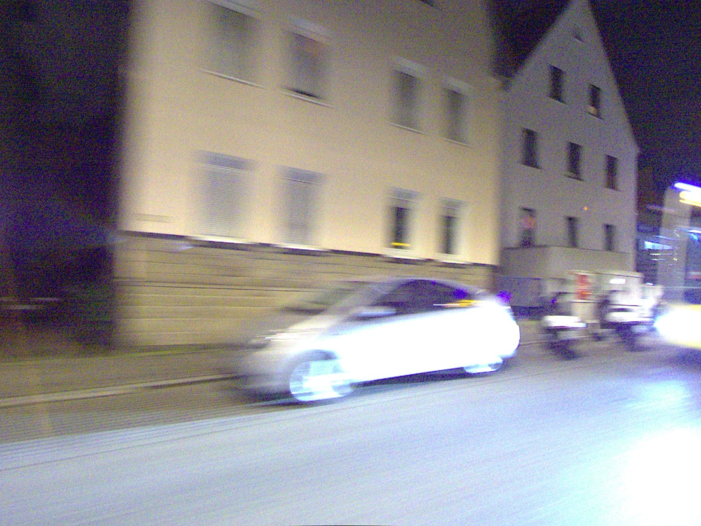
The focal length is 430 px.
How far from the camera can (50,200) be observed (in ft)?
68.9

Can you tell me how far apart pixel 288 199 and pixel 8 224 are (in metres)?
12.0

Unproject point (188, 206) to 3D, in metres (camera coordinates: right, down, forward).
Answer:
(-3.00, -1.01, 7.92)

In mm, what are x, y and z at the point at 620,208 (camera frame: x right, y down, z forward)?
(12877, -2475, 20770)

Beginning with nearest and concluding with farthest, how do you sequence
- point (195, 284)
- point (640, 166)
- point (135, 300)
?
point (135, 300)
point (195, 284)
point (640, 166)

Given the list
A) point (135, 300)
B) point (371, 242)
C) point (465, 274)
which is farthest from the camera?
point (465, 274)

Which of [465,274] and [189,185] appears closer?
[189,185]

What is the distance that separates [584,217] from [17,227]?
78.0 feet

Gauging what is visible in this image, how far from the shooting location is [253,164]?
28.1 feet

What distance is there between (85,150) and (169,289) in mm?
18842

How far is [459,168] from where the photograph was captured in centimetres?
1159

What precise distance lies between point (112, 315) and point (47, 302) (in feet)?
15.3

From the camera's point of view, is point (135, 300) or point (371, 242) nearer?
point (135, 300)

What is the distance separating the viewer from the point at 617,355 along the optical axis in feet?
26.4

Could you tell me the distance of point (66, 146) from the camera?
21554 mm

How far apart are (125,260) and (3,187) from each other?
9.33 metres

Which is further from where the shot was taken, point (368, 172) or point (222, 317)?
point (368, 172)

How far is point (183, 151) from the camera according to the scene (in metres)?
7.90

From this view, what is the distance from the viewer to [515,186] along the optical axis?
16739mm

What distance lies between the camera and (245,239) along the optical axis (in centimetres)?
845

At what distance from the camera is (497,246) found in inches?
637

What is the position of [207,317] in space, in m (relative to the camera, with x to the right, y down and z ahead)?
(-2.72, 0.99, 8.13)

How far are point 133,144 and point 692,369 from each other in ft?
33.1
